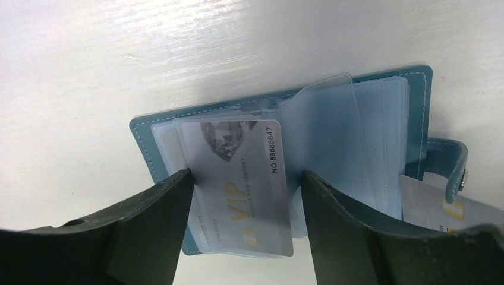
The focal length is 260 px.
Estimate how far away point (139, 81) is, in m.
0.136
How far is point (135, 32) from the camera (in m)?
0.125
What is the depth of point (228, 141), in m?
0.128
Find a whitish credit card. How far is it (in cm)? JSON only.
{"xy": [233, 152], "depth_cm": 13.0}
